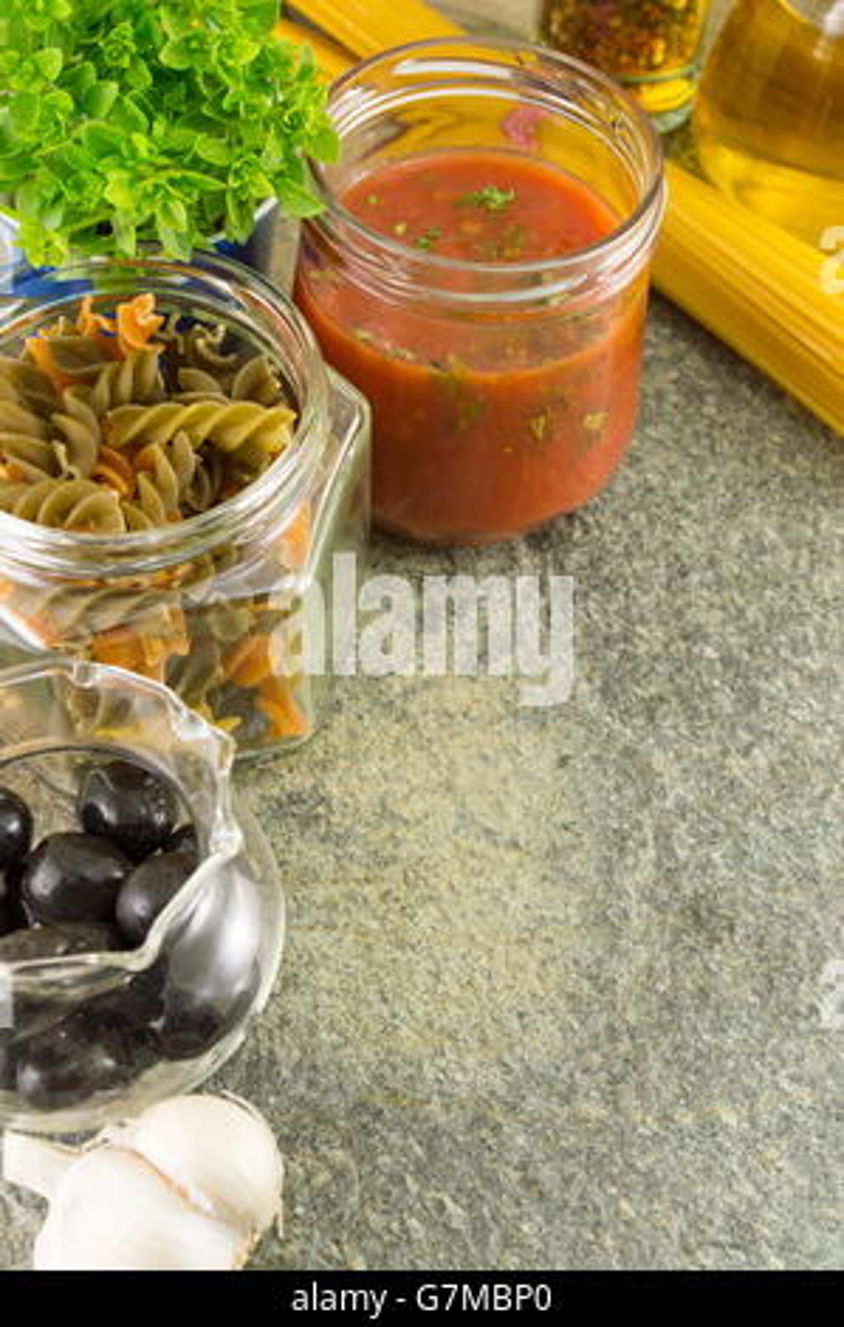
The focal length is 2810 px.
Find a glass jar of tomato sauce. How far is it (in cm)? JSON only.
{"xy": [484, 280], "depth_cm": 59.6}
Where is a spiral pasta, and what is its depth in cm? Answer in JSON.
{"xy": [204, 424], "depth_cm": 58.3}
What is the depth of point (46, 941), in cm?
53.5
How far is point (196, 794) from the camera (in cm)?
56.3
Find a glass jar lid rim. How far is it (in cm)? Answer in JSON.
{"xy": [532, 266], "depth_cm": 59.3}
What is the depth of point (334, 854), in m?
0.612
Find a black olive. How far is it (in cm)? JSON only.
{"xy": [71, 1065], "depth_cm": 53.5}
